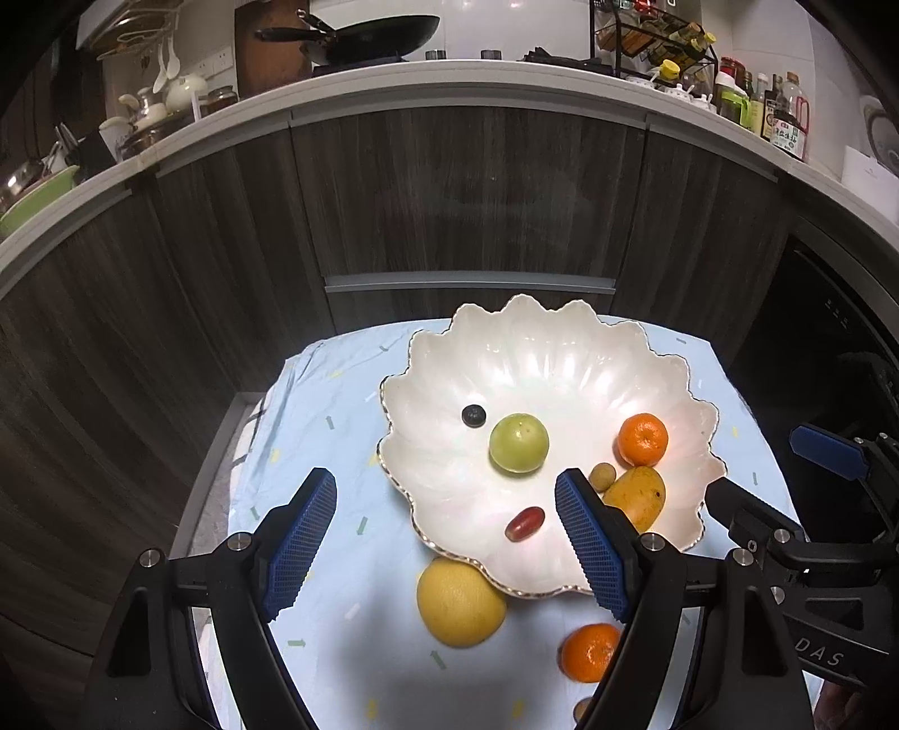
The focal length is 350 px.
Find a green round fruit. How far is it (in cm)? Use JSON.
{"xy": [520, 439], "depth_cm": 25.3}
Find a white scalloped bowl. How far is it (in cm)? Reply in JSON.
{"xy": [582, 373], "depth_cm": 33.6}
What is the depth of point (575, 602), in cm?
20.3
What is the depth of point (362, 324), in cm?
71.0
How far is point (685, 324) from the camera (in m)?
0.661
